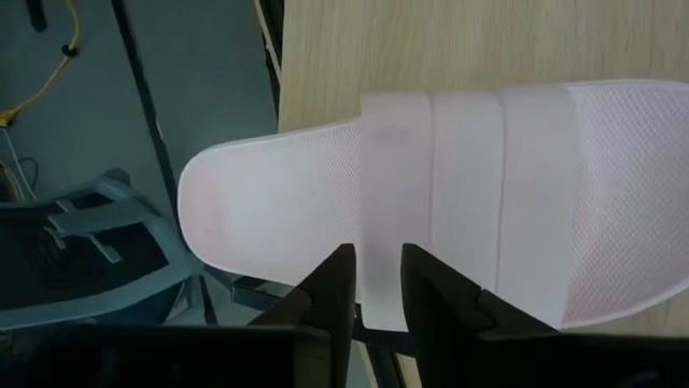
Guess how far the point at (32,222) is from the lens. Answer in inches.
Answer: Around 35.6 inches.
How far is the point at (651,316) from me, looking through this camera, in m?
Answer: I'd say 0.141 meters.
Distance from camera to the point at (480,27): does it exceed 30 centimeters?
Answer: No.
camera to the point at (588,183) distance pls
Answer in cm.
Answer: About 13.5 centimeters.
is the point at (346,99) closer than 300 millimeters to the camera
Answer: Yes.
